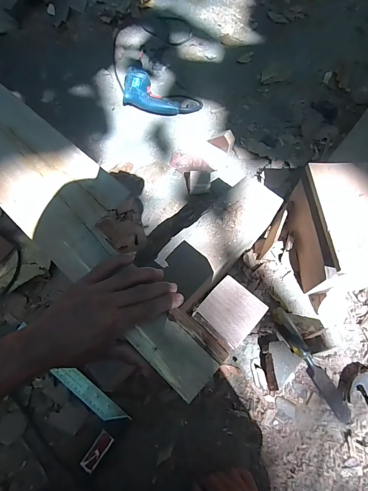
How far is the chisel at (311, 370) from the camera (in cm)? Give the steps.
Endpoints: (273, 309), (350, 423)
Physical span ≈ 28.9 cm
Span in the image = √((350 - 273)² + (423 - 309)²) = 138 px
Focal length ≈ 290 px
Depth = focal length × physical span / span in the image = 290 × 28.9 / 138 = 60.7 cm
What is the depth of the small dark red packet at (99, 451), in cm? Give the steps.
Endpoints: (109, 434), (84, 470)
Physical span ≈ 8.1 cm
Span in the image = √((109 - 84)² + (470 - 434)²) = 44 px
Depth = focal length × physical span / span in the image = 290 × 8.1 / 44 = 53.4 cm
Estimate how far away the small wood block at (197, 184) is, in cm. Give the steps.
Endpoints: (184, 178), (210, 178)
Physical span ≈ 7.1 cm
Span in the image = 210 - 184 = 26 px
Depth = focal length × physical span / span in the image = 290 × 7.1 / 26 = 79.2 cm
